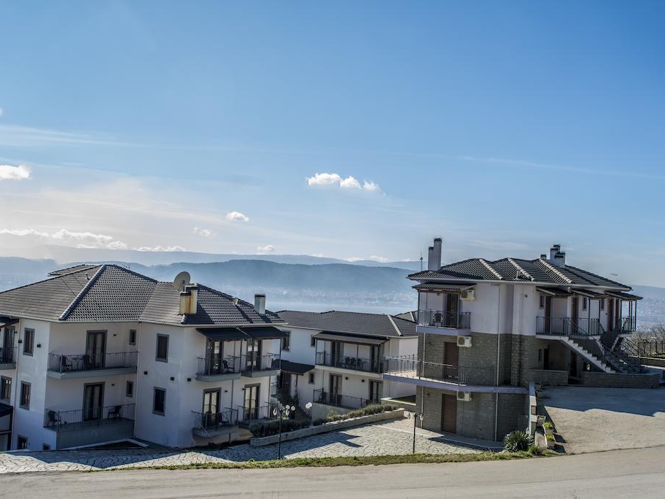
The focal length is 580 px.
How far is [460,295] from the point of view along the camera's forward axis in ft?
95.7

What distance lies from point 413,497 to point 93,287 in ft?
73.2

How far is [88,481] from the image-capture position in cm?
1721

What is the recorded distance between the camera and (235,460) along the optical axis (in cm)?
2256

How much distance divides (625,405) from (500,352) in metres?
5.95

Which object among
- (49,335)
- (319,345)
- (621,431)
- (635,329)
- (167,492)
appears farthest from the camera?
(319,345)

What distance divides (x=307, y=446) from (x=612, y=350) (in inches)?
723

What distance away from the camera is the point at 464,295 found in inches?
1137

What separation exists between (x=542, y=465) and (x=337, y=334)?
2519cm

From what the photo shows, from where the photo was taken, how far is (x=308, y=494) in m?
14.6

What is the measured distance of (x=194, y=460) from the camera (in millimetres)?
22268

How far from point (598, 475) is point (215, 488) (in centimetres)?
1013

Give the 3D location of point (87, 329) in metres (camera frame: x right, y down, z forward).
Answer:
(-12.03, 3.94, 28.52)

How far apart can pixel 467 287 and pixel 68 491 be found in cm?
1939

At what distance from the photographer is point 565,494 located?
13.7 meters

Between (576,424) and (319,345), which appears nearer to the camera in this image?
(576,424)

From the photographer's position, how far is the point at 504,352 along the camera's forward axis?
2821cm

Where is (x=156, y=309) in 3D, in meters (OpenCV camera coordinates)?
(-9.11, 3.12, 30.02)

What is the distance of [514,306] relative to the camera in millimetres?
28184

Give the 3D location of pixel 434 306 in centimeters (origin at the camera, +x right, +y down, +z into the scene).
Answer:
(532, 301, 3045)

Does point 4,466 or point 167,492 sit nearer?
point 167,492

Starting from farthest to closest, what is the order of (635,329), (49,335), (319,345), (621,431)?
1. (319,345)
2. (635,329)
3. (49,335)
4. (621,431)

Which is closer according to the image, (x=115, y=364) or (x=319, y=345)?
(x=115, y=364)
